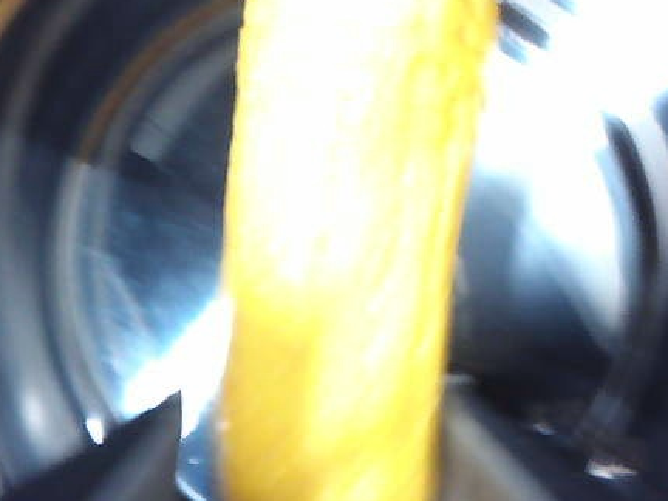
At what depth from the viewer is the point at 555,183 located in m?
0.163

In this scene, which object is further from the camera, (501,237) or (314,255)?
(501,237)

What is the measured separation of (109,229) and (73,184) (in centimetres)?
1.4

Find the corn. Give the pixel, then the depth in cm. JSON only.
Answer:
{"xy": [350, 221], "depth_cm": 10.8}

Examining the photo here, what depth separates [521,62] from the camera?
0.157 metres

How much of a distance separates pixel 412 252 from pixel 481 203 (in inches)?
2.49

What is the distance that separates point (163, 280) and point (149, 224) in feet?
0.049

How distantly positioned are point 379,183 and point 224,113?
0.080 m

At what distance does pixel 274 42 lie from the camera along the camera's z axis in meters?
0.107

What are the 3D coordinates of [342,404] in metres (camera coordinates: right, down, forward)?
(0.001, 0.024, 0.109)

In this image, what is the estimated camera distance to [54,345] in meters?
0.172

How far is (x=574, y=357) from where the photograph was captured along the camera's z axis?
0.524ft

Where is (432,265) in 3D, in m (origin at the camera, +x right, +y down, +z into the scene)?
(0.015, 0.002, 0.108)

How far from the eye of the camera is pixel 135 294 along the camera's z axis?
179mm

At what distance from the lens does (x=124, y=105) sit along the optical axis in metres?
0.169

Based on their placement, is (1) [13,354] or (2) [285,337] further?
(1) [13,354]

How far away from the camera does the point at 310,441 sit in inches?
4.36
